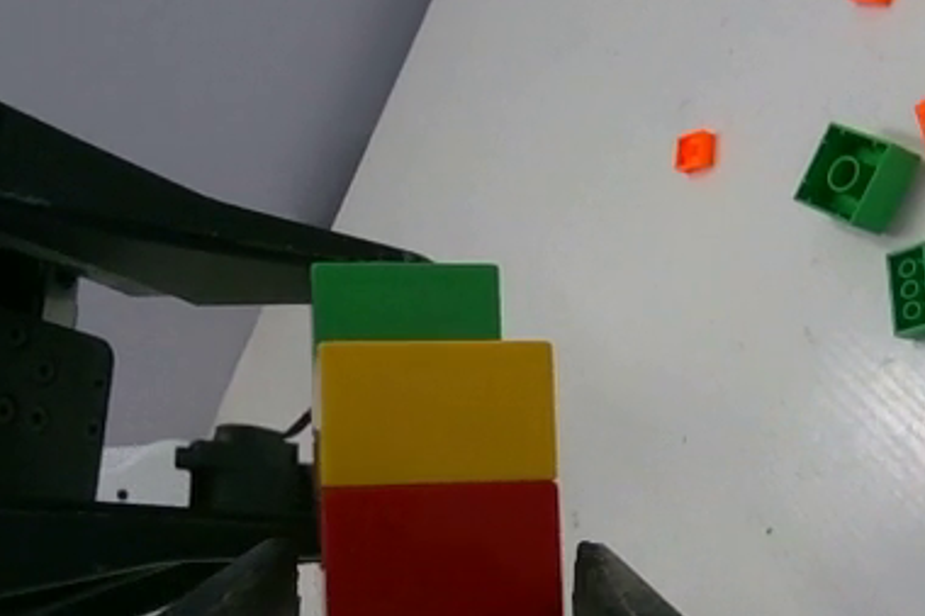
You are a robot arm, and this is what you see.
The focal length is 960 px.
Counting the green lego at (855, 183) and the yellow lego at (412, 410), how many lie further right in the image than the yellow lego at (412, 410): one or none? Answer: One
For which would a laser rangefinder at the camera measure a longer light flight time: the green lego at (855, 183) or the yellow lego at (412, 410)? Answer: The green lego
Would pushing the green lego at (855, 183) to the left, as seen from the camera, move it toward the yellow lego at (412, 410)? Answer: Yes
